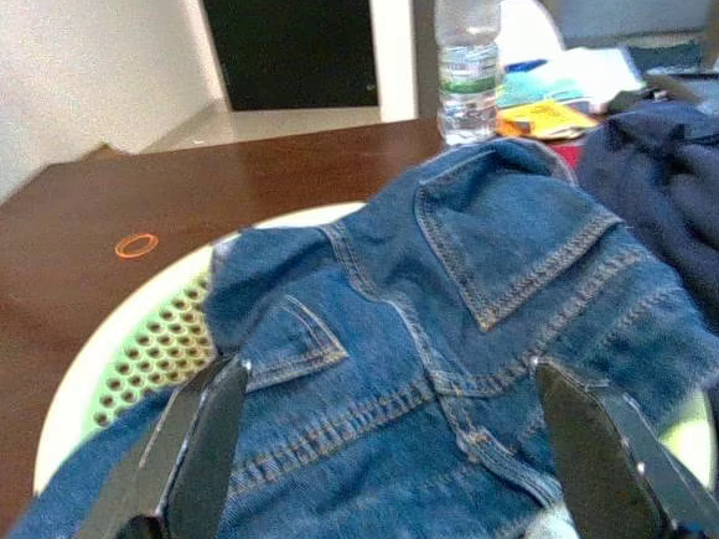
Of the spot at pixel <610, 487> and the spot at pixel <485, 312>, the camera is farther from the spot at pixel <485, 312>.
In the comparison between the spot at pixel <684, 371> and the spot at pixel <600, 241>, the closer to the camera is the spot at pixel <684, 371>.
By my estimate, the spot at pixel <94, 532> is 64 mm from the camera.
The z-distance from the camera to the spot at pixel <174, 535> is 70 mm.
The segment joining the spot at pixel <600, 241> and the spot at pixel <94, 532> has a length of 276 mm.
Taking depth into account, the spot at pixel <610, 487> and the spot at pixel <477, 164> are 278 mm apart.
In camera coordinates, the spot at pixel <477, 164> has a depth of 336 mm.
